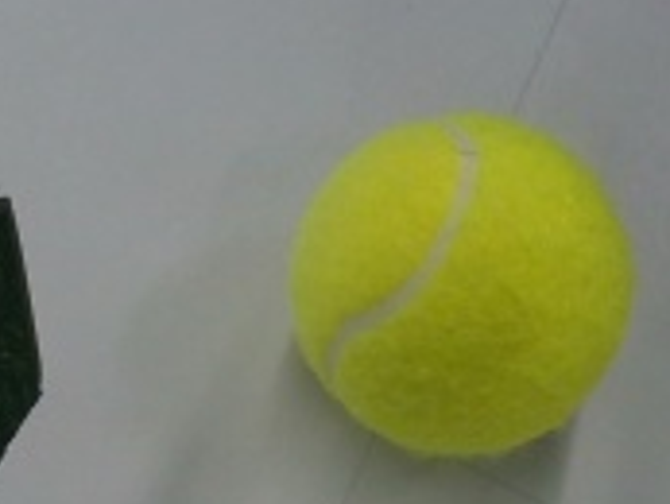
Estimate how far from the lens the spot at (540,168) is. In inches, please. Roughly 5.8 inches
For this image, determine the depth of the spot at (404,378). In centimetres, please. Roughly 14.5 centimetres
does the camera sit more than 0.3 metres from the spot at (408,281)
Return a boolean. False
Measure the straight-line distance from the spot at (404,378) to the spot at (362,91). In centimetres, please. Roughly 12.2 centimetres
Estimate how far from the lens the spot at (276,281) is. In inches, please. Roughly 7.9 inches
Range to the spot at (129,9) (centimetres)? Roughly 24.1 centimetres
